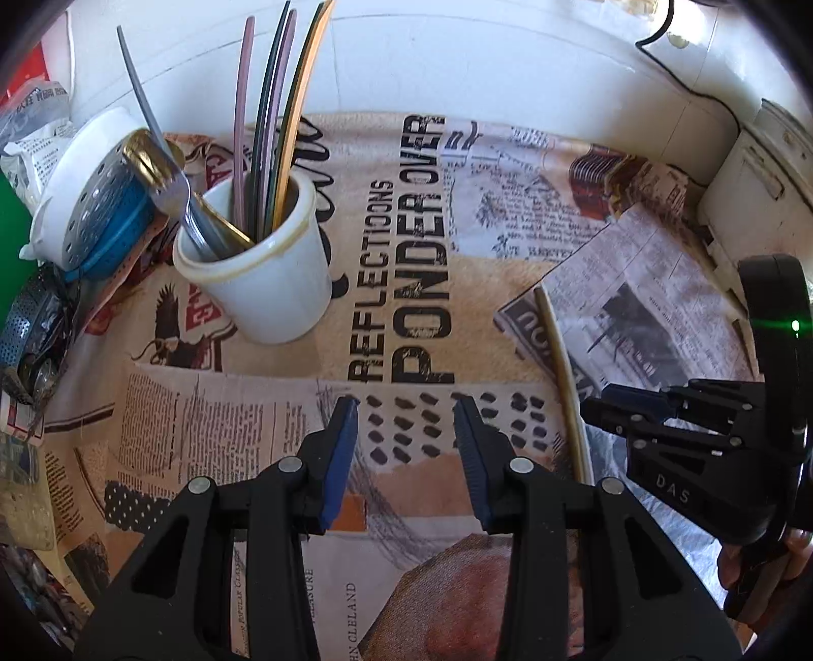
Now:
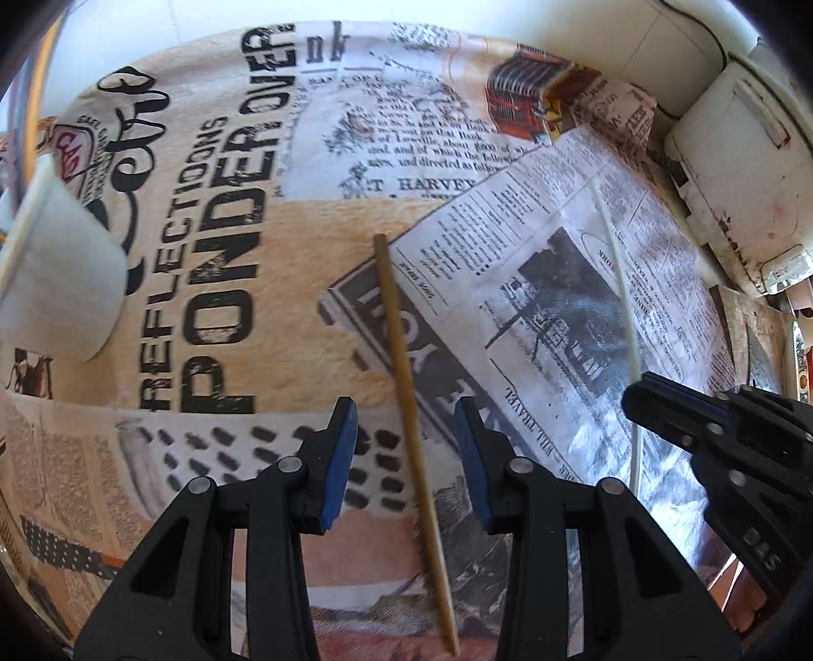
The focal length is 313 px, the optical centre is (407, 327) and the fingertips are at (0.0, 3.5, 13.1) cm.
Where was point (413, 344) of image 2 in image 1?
[547, 347]
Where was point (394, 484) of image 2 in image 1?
[541, 431]
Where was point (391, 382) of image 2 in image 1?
[538, 368]
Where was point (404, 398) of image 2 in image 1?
[546, 378]
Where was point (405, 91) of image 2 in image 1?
[517, 181]
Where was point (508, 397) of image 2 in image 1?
[602, 381]
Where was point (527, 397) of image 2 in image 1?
[612, 382]
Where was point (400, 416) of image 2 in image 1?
[543, 388]
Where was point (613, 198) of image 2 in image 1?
[658, 260]
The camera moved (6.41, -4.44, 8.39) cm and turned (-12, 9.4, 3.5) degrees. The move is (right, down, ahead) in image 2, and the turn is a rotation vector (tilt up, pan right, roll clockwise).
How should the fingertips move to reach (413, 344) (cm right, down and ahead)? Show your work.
In image 1: (547, 347)
Lens distortion: too large to triangulate
Depth ≈ 14.0 cm
Right of the camera = (x − centre x) × depth ÷ focal length = (413 − 407) × 14.0 ÷ 313 = 0.3 cm
Down from the camera = (y − centre y) × depth ÷ focal length = (344 − 327) × 14.0 ÷ 313 = 0.8 cm
From the fingertips = (right, down, depth) − fingertips = (0.3, 0.8, 14.0) − (0.0, 3.5, 13.1) = (0.3, -2.7, 0.9) cm
Would the fingertips close on that exact spot? no
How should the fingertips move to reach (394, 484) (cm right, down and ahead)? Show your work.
In image 1: (541, 431)
Lens distortion: significant, but it mostly cancels in the depth
With the camera's turn undone = (541, 431) rotated by (12, -9.4, -3.5) degrees = (483, 352)
Disparity in y = 352 − 484 = -132 px
Pixels from centre = 352 − 327 = 25 px
Depth = (focal length × move down − pixels from centre × move ahead) ÷ disparity = (313 × (-4.44) − 25 × 8.39) ÷ (-132) = (-1389.72 − 209.75) ÷ (-132) = -1599.47 ÷ (-132) = 12.1 cm
Right of the camera ≈ -0.6 cm
Down from the camera ≈ 6.7 cm
From the fingertips = (right, down, depth) − fingertips = (-0.6, 6.7, 12.1) − (0.0, 3.5, 13.1) = (-0.6, 3.2, -1.0) cm
Would the fingertips close on that exact spot? no
